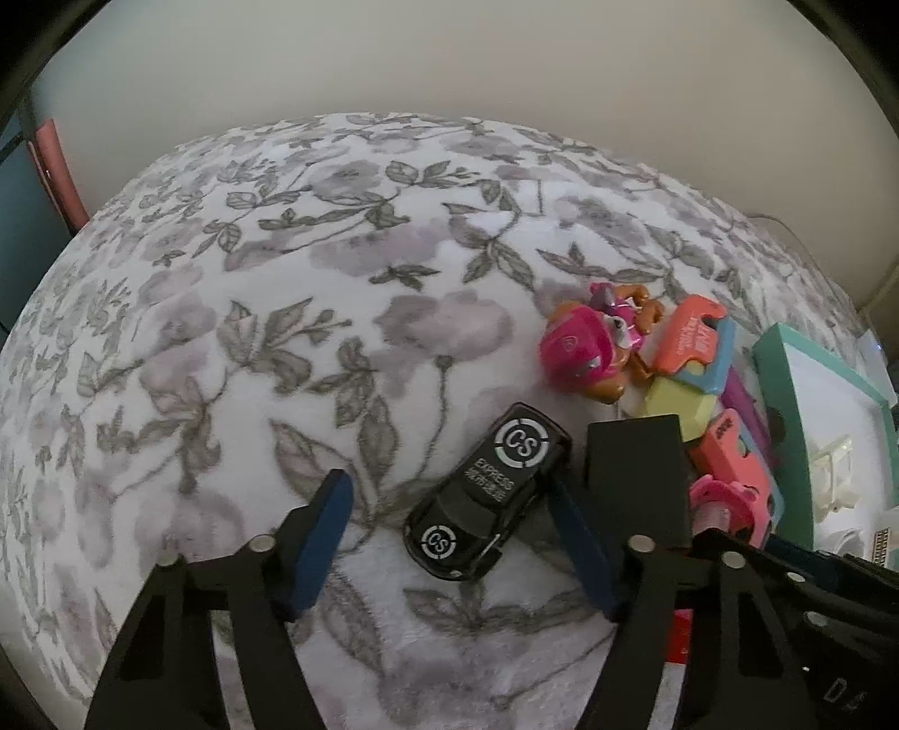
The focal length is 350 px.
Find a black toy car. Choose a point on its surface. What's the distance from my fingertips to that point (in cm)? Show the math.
Where the fingertips would meet: pixel (447, 476), depth: about 13.1 cm
Black toy car: pixel (457, 528), depth: about 10.5 cm
Ahead = object depth - fingertip depth = 10.5 - 13.1 = -2.6 cm
Right of the fingertips: about 0.3 cm
Down from the fingertips: about 1.1 cm
Straight-line distance = sqrt(ahead^2 + right^2 + down^2) = sqrt((-2.6)^2 + 0.3^2 + 1.1^2) = 2.8 cm
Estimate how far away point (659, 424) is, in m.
0.112
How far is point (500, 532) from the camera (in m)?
0.104
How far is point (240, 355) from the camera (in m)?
0.155
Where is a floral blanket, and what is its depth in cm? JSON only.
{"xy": [288, 302], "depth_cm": 17.0}
